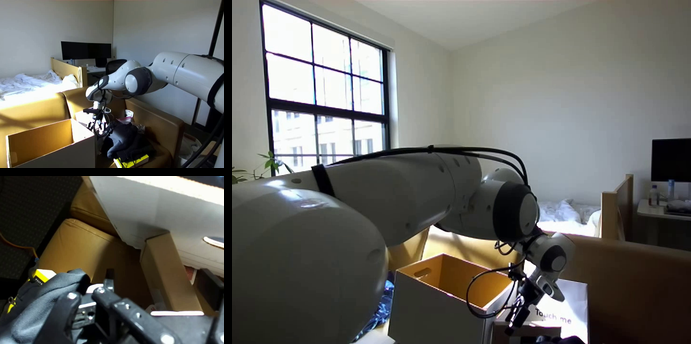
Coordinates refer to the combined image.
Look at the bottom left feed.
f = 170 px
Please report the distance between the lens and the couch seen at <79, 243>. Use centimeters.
40.8cm

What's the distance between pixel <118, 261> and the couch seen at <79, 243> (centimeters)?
10.6cm

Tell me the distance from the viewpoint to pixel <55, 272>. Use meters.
0.400m

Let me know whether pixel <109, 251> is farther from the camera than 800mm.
Nope

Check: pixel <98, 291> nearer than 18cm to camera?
Yep

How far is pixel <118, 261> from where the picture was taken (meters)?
0.370m

